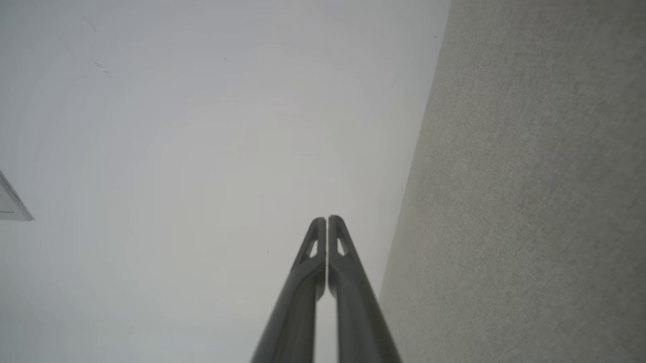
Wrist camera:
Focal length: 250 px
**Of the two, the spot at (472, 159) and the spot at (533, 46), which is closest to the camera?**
the spot at (533, 46)

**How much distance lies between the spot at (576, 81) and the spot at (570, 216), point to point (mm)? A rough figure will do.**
77 mm

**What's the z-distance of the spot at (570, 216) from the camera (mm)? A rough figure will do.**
137 mm

